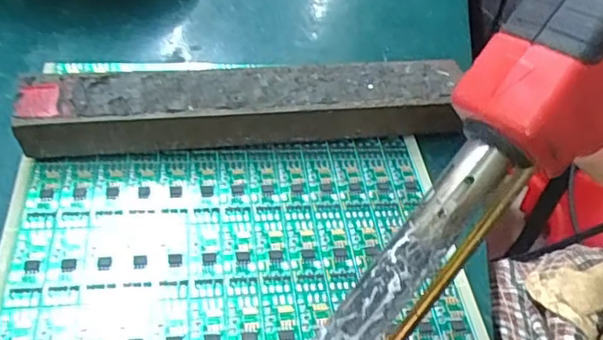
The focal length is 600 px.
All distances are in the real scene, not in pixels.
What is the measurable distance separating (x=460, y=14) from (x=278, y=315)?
22.8 centimetres

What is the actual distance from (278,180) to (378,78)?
6.5 cm

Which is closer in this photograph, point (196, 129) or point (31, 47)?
point (196, 129)

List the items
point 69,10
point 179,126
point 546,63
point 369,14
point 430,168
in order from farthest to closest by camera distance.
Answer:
1. point 369,14
2. point 69,10
3. point 430,168
4. point 179,126
5. point 546,63

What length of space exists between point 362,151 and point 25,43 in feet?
0.55

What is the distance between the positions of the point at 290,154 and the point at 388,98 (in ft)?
0.16

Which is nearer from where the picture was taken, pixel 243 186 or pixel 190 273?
pixel 190 273

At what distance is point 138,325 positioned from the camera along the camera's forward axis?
195 millimetres

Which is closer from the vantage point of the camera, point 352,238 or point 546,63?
point 546,63

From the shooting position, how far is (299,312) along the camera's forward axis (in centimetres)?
20.6

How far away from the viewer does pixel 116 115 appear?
232mm

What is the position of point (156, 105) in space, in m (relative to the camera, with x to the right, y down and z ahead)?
(-0.057, -0.026, 0.239)

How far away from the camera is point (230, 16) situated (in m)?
0.32

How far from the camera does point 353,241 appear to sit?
0.753 ft

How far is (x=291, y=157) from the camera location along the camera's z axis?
0.26 meters

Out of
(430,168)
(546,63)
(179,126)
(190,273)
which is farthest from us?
(430,168)

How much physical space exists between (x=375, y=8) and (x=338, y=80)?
10.4cm

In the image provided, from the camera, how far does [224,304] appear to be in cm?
20.5

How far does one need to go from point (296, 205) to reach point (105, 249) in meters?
0.07

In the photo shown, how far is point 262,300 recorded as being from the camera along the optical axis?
20.7 centimetres

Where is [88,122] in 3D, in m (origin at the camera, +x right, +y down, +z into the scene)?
(-0.081, -0.018, 0.229)

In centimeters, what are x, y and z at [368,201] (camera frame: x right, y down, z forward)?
(2.7, 1.3, 24.4)

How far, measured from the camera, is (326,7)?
34.0 centimetres
